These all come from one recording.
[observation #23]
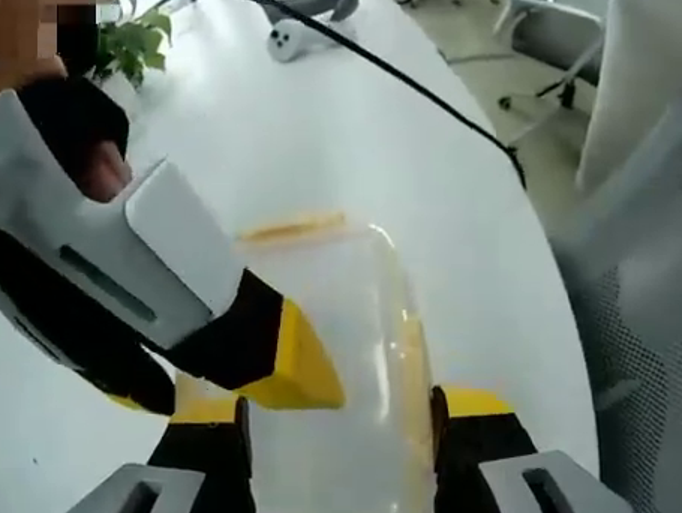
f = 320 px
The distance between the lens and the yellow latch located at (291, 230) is 24.7cm.
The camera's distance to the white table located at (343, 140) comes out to 28.4cm.
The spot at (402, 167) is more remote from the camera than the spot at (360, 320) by 5.0cm.
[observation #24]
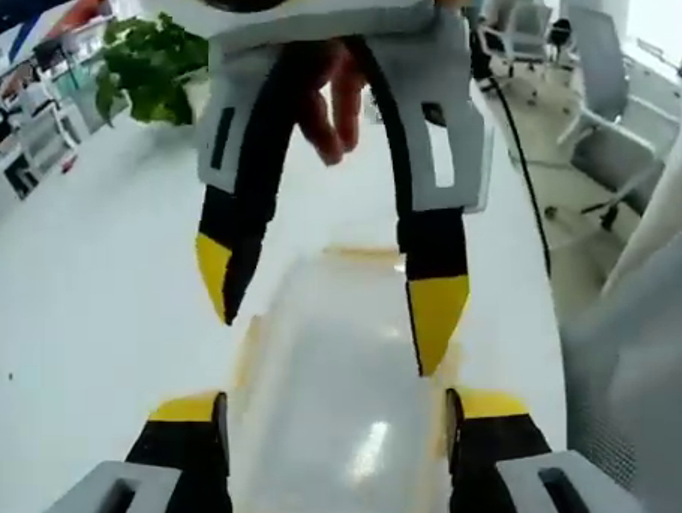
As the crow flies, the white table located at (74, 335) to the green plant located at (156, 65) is 42.1cm.
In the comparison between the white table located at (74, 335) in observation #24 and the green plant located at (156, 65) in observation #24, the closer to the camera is the white table.
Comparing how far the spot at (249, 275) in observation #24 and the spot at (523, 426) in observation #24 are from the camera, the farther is the spot at (249, 275) in observation #24.
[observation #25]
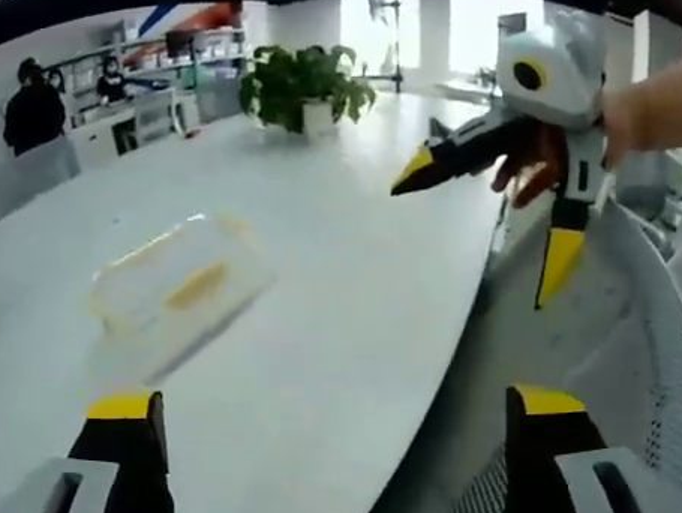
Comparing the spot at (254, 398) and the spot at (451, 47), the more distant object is the spot at (451, 47).
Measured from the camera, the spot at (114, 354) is 26.2cm away.
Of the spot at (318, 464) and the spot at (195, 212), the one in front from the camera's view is the spot at (318, 464).
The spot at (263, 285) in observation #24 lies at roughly 28.8cm from the camera.
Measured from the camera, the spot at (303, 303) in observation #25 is 33.7cm away.
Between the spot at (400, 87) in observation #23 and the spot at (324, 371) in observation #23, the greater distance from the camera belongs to the spot at (400, 87) in observation #23.
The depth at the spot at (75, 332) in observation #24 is 26.6cm.
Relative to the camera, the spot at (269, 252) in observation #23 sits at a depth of 24.4cm.
